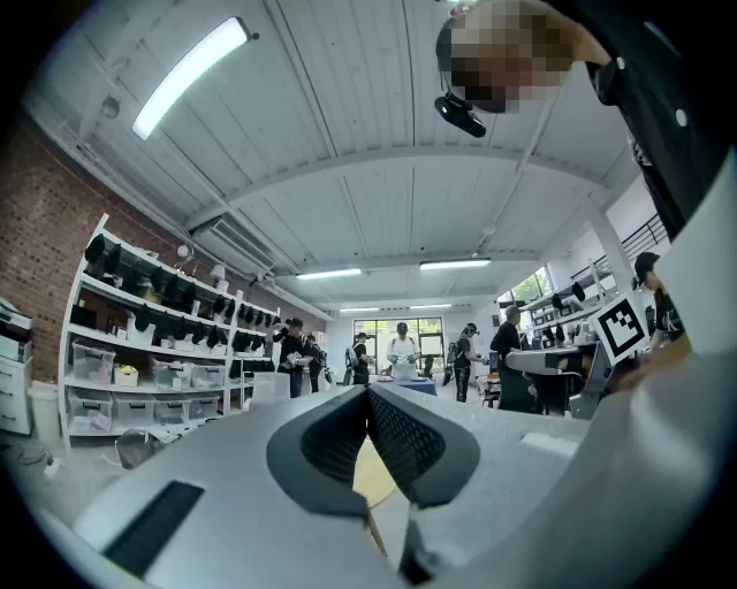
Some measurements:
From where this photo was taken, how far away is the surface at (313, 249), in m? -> 3.016m
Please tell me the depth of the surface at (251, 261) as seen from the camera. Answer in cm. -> 266.5cm
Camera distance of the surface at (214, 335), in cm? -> 182.7cm
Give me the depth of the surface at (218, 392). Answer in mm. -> 1804mm
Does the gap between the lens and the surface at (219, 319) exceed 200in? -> no
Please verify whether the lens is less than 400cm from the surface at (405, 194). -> yes
